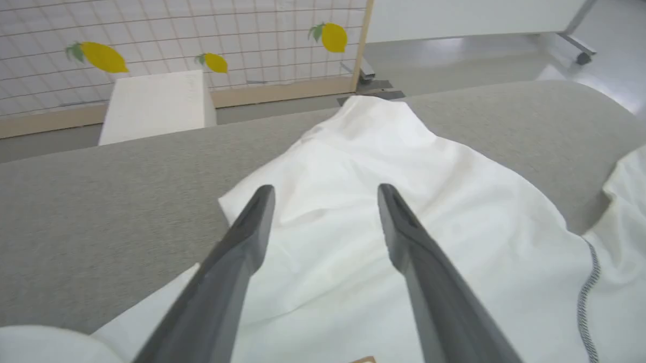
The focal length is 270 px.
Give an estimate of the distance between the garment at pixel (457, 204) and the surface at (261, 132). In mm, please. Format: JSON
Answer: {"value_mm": 214}
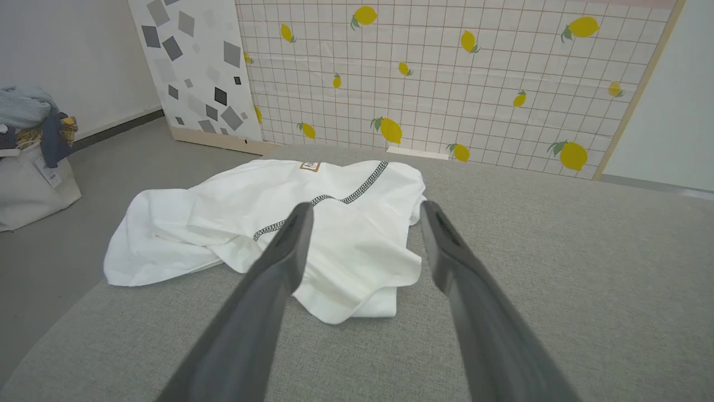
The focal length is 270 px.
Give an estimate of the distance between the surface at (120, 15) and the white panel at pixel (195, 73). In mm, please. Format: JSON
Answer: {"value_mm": 742}
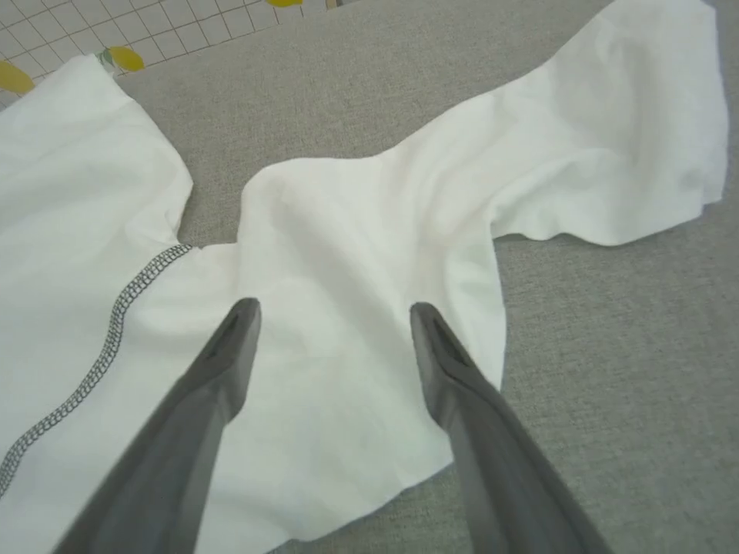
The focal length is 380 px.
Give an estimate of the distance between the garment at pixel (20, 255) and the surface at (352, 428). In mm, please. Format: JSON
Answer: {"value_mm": 214}
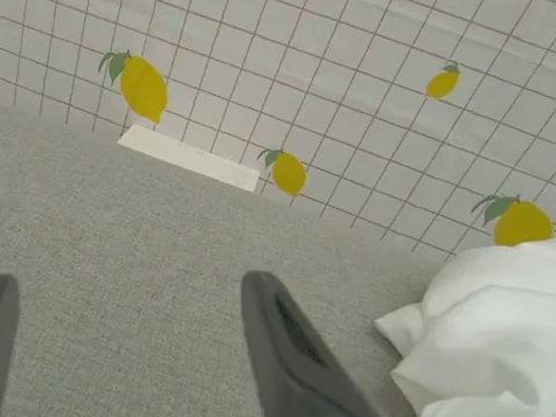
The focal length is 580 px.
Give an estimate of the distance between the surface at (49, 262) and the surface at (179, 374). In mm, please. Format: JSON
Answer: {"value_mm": 83}
